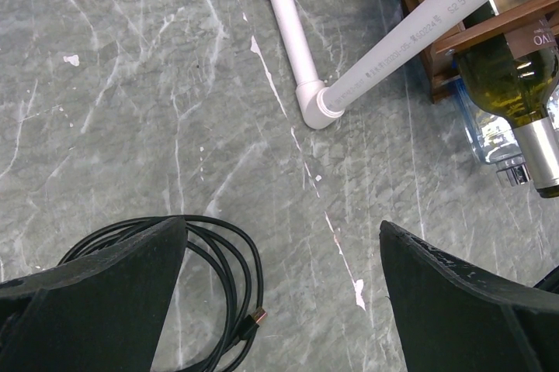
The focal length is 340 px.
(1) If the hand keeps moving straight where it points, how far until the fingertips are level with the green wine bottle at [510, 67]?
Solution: 17.2 centimeters
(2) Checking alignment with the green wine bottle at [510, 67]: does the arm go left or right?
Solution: right
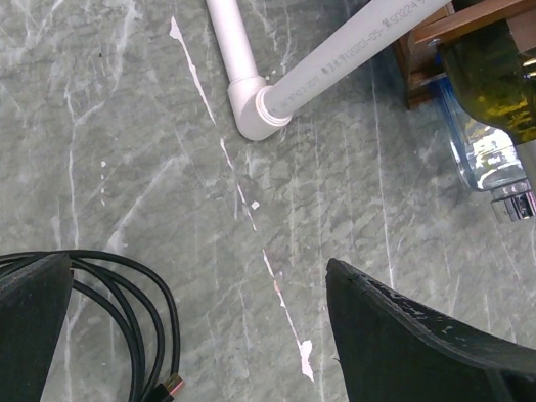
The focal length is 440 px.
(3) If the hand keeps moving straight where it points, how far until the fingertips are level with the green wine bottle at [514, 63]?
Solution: 16.7 centimeters
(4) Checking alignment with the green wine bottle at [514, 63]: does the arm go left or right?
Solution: right
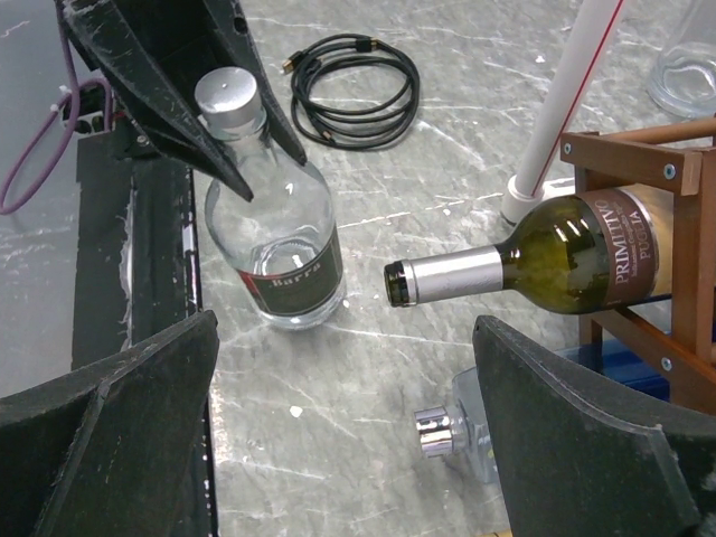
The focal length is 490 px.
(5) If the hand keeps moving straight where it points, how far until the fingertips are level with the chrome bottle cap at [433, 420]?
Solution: 4.9 centimeters
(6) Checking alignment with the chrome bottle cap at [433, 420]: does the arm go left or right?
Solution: right
